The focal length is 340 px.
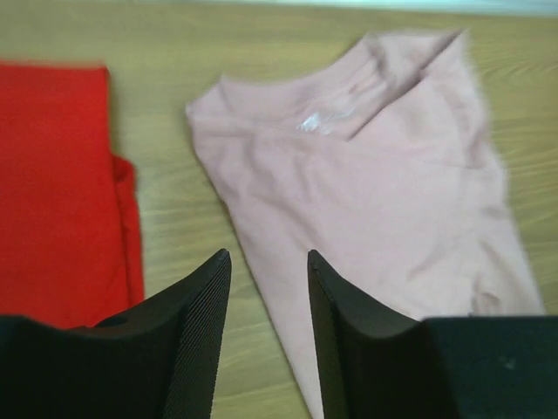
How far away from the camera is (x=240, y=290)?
0.267 meters

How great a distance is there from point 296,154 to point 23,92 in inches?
7.11

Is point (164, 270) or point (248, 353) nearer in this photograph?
point (164, 270)

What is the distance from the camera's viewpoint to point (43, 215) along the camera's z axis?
202 mm

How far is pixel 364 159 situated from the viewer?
289mm

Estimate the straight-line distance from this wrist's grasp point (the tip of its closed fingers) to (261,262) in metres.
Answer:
0.119

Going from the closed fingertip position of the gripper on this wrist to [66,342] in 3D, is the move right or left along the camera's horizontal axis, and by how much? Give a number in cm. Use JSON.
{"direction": "left", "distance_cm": 1.9}

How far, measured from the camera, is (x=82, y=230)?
0.208m

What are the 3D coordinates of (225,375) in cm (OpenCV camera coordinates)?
(-4.4, 12.8, 26.8)

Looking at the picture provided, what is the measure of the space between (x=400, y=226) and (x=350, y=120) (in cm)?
10.4

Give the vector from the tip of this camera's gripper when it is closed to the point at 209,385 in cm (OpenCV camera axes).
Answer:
(-1.4, 3.1, -5.2)

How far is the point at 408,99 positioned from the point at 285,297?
19.9 centimetres

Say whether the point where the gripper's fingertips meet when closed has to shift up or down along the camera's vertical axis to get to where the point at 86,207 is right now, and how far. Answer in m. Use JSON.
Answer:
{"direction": "up", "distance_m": 0.023}

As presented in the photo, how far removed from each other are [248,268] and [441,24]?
27.0 centimetres

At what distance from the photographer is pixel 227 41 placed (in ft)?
0.809

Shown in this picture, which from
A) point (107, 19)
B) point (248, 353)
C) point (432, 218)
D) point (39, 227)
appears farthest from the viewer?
point (432, 218)

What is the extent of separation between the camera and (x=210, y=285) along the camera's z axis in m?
0.101

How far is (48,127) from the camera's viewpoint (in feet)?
0.655

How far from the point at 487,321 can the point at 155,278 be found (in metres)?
0.245

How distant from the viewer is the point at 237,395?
27.4 centimetres

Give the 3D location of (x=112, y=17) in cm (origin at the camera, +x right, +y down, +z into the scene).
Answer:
(-11.2, -13.0, 22.4)

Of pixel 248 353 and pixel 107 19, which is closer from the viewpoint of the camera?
pixel 107 19

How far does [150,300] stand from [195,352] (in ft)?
0.061

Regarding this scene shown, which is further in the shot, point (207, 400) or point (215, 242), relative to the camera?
point (215, 242)

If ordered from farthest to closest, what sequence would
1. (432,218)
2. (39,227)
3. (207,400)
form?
(432,218)
(39,227)
(207,400)

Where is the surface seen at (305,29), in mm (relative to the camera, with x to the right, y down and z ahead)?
(19, -143, 263)

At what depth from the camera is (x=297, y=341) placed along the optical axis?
27.7cm
